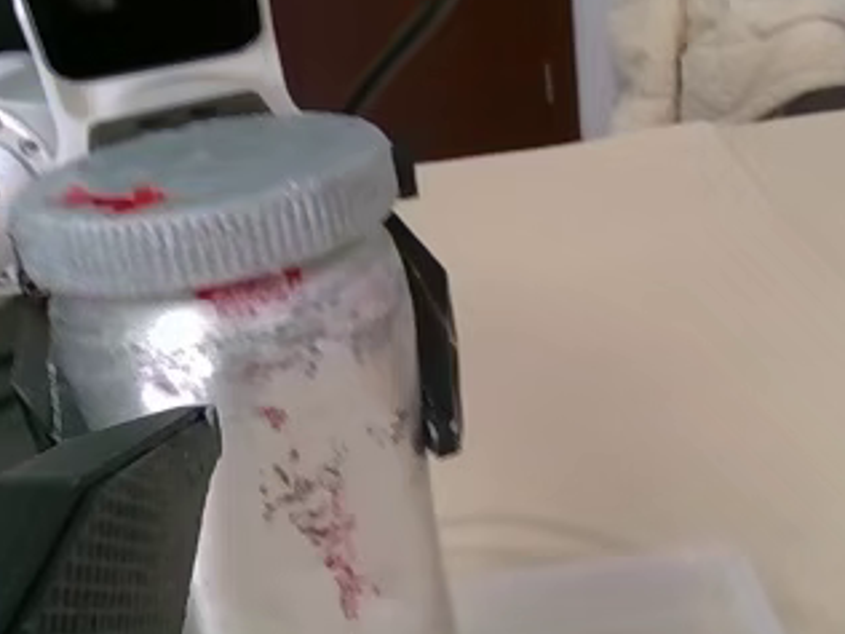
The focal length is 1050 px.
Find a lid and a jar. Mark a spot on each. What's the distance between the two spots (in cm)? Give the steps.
Lid: pixel (215, 201), depth ≈ 13.4 cm
Jar: pixel (215, 260), depth ≈ 13.3 cm
Offset in the image plane ≈ 0.8 cm
Depth offset = 13.4 - 13.3 = 0.1 cm
Straight-line distance = √(offset in the image plane² + depth offset²) = √(0.8² + 0.1²) = 0.8 cm
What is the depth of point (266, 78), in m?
0.203
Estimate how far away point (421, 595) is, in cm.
16.5
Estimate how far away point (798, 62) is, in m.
1.143
